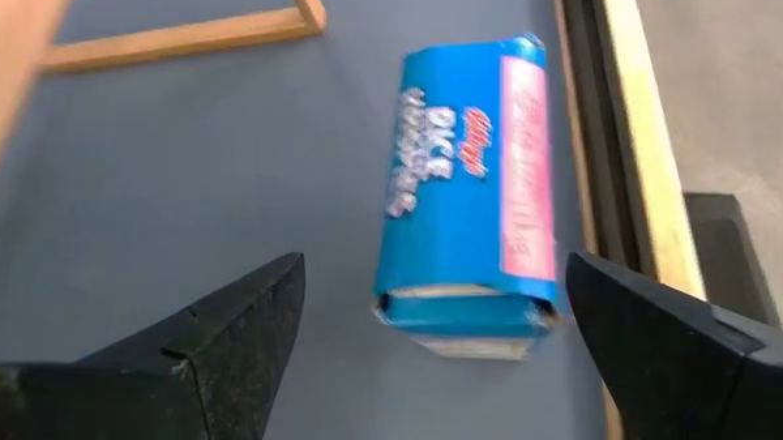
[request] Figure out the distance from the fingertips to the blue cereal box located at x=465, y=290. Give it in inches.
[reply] My estimate: 0.9in.
